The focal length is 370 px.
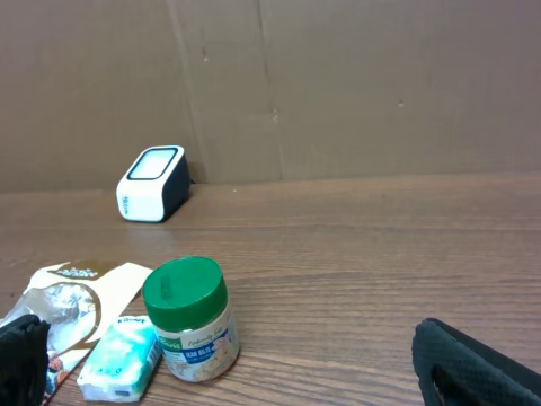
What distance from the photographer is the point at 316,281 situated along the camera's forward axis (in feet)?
1.31

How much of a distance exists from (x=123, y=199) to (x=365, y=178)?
395 mm

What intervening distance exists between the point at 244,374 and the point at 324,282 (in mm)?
135

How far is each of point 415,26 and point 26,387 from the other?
570 millimetres

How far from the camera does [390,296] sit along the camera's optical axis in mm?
364

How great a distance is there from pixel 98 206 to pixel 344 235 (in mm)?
459

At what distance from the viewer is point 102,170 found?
747 mm

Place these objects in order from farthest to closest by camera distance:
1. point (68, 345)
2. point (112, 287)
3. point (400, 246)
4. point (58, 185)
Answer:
point (58, 185), point (400, 246), point (112, 287), point (68, 345)

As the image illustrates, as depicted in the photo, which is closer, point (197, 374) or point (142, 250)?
point (197, 374)

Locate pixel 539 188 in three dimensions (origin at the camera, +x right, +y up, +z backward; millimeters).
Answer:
(352, 19, -510)

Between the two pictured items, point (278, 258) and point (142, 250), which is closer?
point (278, 258)

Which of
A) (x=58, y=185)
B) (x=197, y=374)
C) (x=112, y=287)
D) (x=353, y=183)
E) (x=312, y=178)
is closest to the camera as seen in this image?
(x=197, y=374)

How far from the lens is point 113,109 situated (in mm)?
672

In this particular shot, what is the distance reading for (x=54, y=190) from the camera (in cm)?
80.8

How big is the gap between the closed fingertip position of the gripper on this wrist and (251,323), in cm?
27.2

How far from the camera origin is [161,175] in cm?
56.5

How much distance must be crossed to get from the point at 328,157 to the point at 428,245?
242 mm

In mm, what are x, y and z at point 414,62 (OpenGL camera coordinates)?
(200, 197, -529)

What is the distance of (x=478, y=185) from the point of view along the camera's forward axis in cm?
54.1

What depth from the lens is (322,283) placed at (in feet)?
1.29

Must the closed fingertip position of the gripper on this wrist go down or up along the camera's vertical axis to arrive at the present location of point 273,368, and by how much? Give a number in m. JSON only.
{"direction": "down", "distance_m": 0.103}

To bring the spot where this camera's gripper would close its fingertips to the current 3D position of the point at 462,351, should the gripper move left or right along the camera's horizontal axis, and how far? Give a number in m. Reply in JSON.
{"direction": "right", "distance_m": 0.048}

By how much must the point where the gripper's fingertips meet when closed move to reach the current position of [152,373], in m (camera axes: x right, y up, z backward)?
(-0.095, -0.115, -0.216)

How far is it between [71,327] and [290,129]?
0.43 meters

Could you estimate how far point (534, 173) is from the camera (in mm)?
550

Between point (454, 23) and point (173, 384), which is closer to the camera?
point (173, 384)

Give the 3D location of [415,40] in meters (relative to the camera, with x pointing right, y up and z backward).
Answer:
(0.197, 0.223, -0.515)
